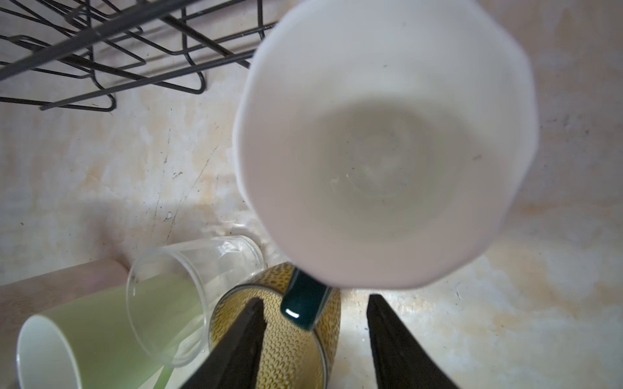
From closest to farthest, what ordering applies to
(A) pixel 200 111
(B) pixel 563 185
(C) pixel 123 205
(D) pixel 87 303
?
(B) pixel 563 185 → (D) pixel 87 303 → (A) pixel 200 111 → (C) pixel 123 205

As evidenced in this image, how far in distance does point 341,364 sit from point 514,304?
0.441 ft

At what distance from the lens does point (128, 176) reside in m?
0.265

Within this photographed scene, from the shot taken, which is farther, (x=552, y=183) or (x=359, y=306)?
(x=359, y=306)

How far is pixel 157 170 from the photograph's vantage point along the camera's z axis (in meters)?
0.248

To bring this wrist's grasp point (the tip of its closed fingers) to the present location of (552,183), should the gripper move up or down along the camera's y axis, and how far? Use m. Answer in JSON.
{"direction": "up", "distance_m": 0.054}

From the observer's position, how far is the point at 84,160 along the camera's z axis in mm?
295

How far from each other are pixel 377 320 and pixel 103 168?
0.365 metres

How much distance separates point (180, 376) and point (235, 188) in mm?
218

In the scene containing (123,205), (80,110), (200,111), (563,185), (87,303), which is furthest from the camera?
(80,110)

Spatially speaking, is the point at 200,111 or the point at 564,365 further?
the point at 200,111

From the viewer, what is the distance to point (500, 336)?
0.481 ft

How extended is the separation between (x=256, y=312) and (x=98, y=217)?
337mm

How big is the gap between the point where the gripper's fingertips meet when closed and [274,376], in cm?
8.4

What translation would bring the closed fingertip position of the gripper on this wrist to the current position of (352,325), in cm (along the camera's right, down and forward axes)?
(3.2, 5.5, 8.6)

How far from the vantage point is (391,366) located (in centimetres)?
6.9

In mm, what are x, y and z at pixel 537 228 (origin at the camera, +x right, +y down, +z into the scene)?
(141, 22, 138)

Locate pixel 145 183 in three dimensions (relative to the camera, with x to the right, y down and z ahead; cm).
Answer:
(-19.9, -0.7, 25.5)

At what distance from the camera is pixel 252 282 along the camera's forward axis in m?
0.121

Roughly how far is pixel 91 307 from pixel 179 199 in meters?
0.108

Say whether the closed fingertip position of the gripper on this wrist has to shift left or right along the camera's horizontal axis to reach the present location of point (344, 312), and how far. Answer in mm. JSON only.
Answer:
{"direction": "right", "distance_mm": 25}

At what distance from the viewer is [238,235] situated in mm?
215

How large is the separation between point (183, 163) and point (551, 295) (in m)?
0.319

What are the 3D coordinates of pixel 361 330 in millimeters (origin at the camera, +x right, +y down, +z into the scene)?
(38, 108, 178)

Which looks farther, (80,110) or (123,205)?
(80,110)

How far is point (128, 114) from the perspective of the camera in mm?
260

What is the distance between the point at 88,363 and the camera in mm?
137
